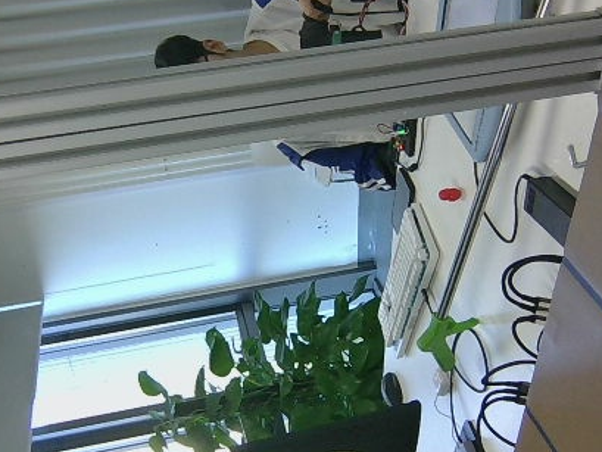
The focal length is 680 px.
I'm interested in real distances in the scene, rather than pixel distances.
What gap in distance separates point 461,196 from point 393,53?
2.160 feet

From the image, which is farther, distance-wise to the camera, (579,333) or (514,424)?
(514,424)

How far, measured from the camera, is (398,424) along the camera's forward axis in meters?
1.12

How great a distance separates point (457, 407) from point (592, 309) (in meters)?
0.68

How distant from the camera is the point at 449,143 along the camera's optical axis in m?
1.17

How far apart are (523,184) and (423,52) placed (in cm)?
46.3

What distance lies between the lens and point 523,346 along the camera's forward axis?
896mm

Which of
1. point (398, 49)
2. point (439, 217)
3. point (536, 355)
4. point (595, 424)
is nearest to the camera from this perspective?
point (398, 49)

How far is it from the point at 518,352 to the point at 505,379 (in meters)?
0.05

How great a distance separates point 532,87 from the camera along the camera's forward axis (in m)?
0.57

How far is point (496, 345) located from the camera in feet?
3.67

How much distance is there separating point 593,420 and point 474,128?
1.458 ft

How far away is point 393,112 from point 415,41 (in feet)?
0.18

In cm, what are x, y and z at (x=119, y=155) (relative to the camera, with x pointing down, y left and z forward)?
(-5.4, 13.9, 52.0)

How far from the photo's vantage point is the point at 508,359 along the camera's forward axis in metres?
1.08

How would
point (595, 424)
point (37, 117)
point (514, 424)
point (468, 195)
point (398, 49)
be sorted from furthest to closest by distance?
1. point (468, 195)
2. point (514, 424)
3. point (595, 424)
4. point (398, 49)
5. point (37, 117)

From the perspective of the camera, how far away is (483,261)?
1118mm

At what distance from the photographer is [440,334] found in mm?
1119

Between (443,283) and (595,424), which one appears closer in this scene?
(595,424)

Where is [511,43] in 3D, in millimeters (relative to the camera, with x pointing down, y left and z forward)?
(-142, -164, 547)

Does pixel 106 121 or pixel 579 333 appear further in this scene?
pixel 579 333

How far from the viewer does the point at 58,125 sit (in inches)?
19.50

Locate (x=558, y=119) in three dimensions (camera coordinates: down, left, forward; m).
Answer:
(-0.128, -0.310, 0.845)
